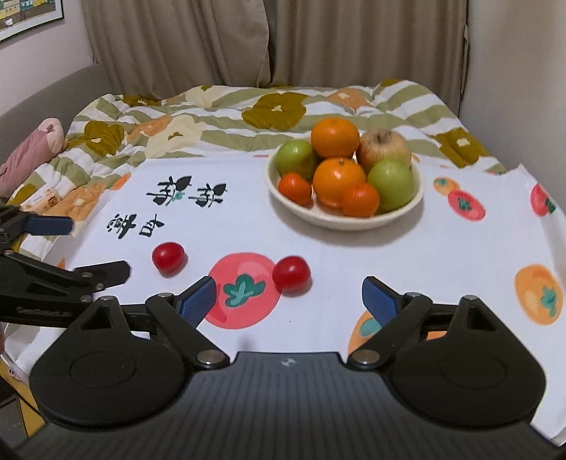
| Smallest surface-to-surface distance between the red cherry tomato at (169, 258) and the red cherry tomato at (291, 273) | 10 cm |
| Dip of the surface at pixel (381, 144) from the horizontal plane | 17 deg |
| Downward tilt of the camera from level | 46 deg |
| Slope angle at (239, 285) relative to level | 0 deg |
